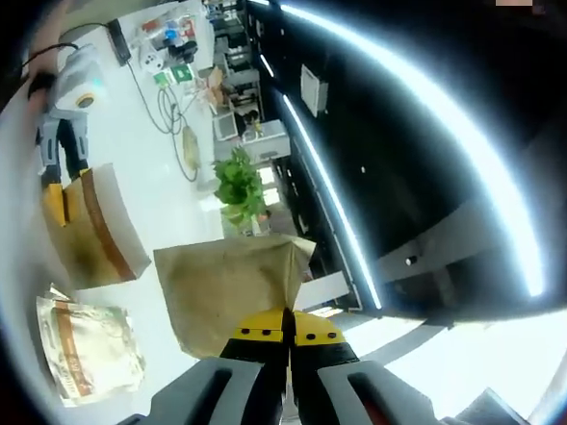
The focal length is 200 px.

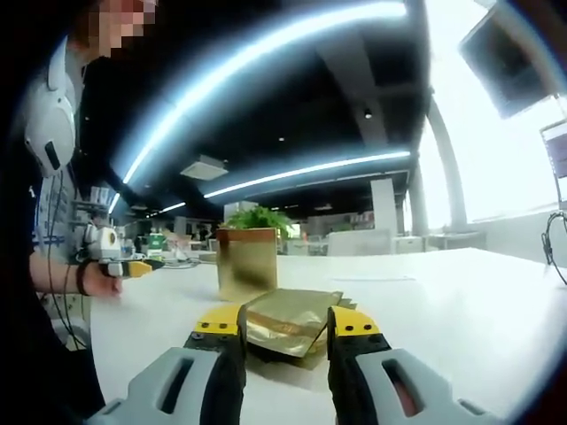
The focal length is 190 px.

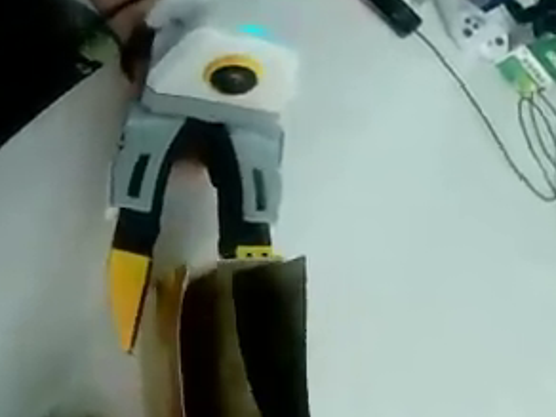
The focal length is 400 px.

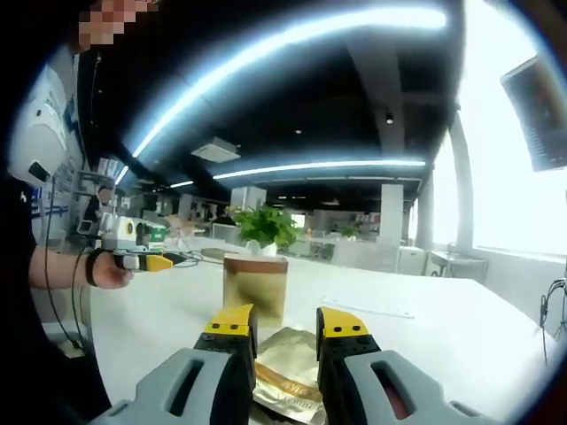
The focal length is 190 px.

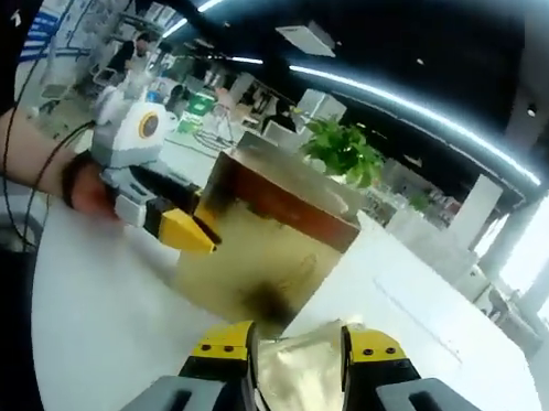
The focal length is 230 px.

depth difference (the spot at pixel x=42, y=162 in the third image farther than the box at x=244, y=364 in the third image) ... 0.14m
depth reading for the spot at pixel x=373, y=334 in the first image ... 2.78m
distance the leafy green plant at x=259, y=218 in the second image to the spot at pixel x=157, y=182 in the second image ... 4.86m
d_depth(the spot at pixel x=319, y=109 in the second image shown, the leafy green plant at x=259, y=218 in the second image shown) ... 1.58m
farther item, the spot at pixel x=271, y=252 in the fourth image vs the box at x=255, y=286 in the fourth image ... the spot at pixel x=271, y=252 in the fourth image
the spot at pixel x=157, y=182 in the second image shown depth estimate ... 4.11m
